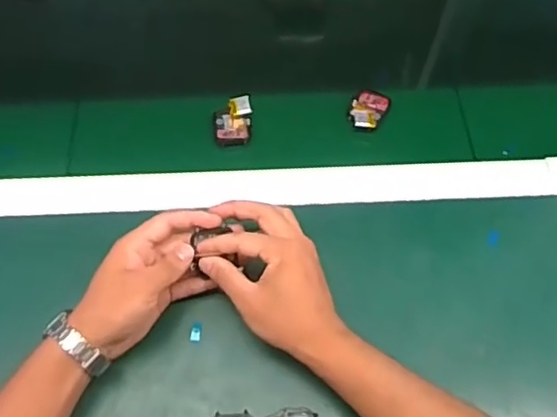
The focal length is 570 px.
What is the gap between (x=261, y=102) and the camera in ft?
1.948

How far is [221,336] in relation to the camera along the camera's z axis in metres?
0.491

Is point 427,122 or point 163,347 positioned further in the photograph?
point 427,122

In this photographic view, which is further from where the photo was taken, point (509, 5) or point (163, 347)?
point (509, 5)

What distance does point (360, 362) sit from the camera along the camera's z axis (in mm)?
418

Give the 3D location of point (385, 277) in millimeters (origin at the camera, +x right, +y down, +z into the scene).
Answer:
(97, 63, 523)

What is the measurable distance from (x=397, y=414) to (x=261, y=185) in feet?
0.824

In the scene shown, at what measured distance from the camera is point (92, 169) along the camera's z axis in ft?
1.907

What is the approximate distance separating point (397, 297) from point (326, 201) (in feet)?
0.366

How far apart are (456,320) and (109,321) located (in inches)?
11.45

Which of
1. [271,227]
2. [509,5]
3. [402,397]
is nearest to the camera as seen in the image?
[402,397]

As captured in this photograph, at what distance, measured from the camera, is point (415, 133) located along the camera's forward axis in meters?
0.597

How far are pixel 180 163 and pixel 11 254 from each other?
182mm

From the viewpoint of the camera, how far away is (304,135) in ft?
1.925

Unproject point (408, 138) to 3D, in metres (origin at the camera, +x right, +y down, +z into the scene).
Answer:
(0.134, -0.073, 0.594)

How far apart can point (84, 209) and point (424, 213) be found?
0.324m

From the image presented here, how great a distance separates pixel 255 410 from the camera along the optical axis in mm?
458

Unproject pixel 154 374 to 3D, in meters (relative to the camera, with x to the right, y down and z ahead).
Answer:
(-0.103, 0.139, 0.472)

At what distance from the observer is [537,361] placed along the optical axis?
19.12 inches

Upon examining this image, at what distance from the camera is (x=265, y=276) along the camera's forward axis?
0.436 m

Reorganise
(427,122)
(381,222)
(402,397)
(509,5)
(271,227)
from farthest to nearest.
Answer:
(509,5) → (427,122) → (381,222) → (271,227) → (402,397)

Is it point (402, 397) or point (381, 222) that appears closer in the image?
point (402, 397)

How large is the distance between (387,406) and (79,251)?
32.0cm
